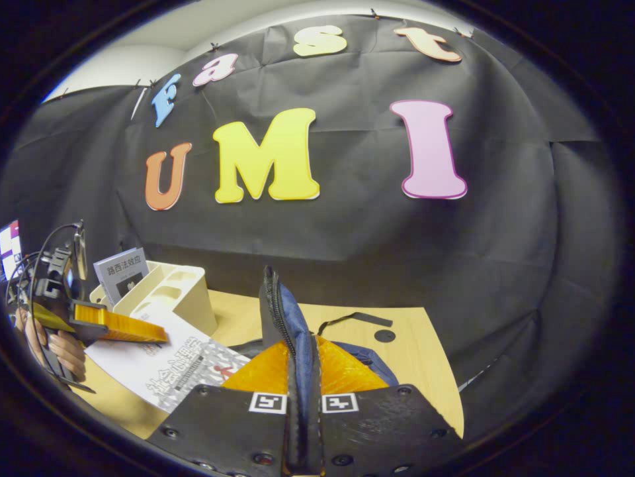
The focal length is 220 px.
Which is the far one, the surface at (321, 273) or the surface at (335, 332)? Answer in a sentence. Comparing how far the surface at (321, 273) and the surface at (335, 332) are from the camera, the farther is the surface at (321, 273).
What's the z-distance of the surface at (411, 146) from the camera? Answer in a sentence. Along the camera's viewing axis, the surface at (411, 146) is 45.0 centimeters out.
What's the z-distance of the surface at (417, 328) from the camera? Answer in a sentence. The estimated depth of the surface at (417, 328) from the camera is 49.6 centimeters.
